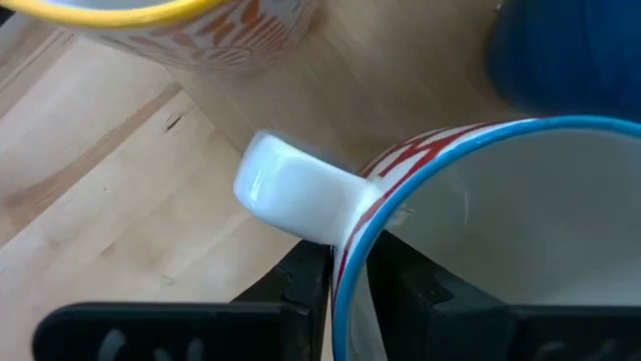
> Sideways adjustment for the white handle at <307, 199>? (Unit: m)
0.014 left
